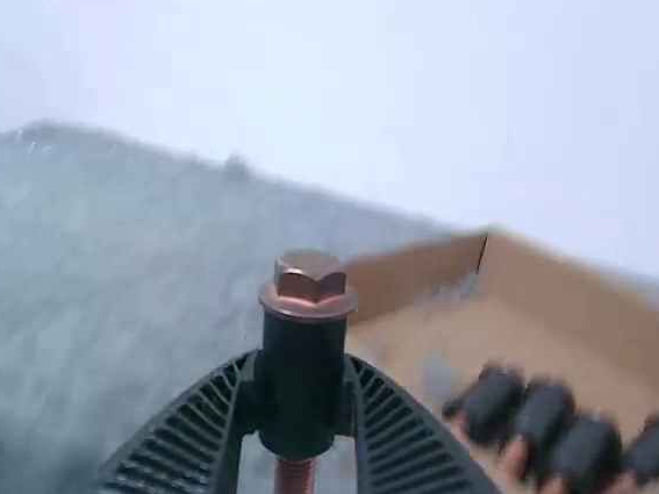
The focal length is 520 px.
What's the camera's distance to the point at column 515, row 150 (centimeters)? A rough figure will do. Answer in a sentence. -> The camera sees the point at column 515, row 150 at a depth of 41 centimeters.
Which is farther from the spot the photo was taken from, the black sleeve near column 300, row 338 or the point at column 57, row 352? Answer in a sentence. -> Looking at the black sleeve near column 300, row 338 and the point at column 57, row 352, the one further back is the point at column 57, row 352.
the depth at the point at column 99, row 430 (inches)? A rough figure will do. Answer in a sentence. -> The point at column 99, row 430 has a depth from the camera of 8 inches.
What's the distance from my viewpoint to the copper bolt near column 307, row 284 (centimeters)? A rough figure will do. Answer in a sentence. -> Seen from the camera, the copper bolt near column 307, row 284 lies at a depth of 11 centimeters.
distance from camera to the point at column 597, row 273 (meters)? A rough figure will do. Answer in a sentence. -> The depth of the point at column 597, row 273 is 0.28 meters.
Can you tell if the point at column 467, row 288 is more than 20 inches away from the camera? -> no
